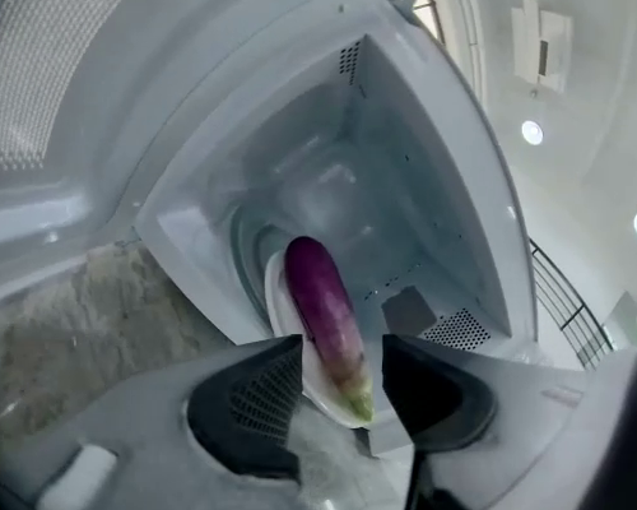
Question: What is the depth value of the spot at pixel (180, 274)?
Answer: It's 12.4 cm away.

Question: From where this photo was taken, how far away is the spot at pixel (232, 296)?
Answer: Looks like 13.5 cm.

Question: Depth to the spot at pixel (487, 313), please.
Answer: 16.6 cm from the camera.

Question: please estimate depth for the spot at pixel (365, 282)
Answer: The depth is 38.4 cm.

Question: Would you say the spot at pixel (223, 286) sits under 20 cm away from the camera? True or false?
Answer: true

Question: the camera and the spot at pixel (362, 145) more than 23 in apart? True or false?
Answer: false

